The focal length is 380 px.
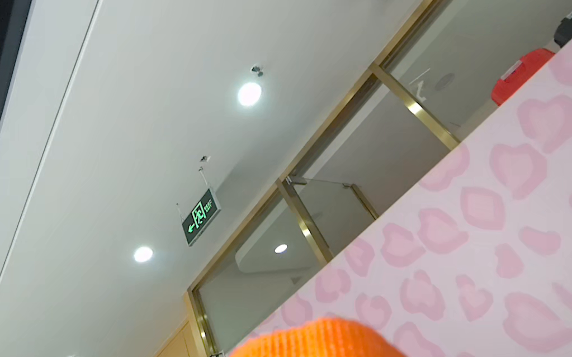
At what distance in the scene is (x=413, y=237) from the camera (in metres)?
0.704

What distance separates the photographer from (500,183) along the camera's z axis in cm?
65.9

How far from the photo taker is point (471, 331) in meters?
0.628

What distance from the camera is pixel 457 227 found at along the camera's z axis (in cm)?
67.5

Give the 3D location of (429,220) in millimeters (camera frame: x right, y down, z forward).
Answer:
(227, 58, 695)

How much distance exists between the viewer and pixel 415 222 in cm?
70.7

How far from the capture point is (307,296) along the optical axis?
2.498ft

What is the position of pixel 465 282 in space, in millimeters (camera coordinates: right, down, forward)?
(254, 136, 648)

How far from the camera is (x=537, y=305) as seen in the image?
1.979ft

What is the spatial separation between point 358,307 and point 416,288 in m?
0.098

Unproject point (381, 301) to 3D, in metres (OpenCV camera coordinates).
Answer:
(0.145, 0.180, 0.693)

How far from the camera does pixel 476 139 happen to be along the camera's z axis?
2.272 feet

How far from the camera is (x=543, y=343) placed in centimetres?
59.2
